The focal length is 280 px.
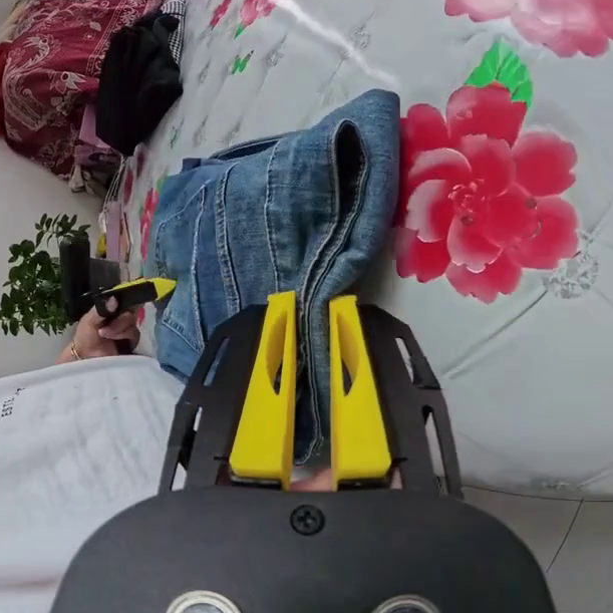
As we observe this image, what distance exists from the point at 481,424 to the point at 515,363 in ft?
0.12

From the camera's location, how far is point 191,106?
1.287 feet

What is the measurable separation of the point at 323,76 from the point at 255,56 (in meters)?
0.15

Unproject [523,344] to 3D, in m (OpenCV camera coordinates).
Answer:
(0.105, 0.019, 0.114)

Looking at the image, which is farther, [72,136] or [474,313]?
[72,136]

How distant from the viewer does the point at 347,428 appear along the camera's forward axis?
0.223 ft

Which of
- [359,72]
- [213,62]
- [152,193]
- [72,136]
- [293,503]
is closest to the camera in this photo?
[293,503]

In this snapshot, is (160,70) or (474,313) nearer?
(474,313)

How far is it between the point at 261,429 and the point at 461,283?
4.83 inches

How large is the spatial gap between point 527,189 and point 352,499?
0.15 metres

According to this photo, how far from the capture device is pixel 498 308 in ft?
0.40

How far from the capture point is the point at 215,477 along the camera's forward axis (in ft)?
0.19

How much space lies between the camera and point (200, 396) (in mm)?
75

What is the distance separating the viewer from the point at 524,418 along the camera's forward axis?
0.11 metres

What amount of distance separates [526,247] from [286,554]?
14.9 centimetres

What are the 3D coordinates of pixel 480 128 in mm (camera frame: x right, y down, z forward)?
(95, -95, 119)

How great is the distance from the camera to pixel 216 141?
0.33 meters

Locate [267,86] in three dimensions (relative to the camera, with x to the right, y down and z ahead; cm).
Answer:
(-4.0, -23.5, 24.9)

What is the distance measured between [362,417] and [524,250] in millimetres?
114

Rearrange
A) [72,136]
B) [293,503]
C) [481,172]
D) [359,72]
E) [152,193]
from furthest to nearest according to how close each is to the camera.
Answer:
[72,136] > [152,193] > [359,72] > [481,172] > [293,503]

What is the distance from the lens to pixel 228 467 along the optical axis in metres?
0.06

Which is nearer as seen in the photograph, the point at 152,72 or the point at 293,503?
the point at 293,503

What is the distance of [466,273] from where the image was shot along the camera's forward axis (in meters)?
0.13
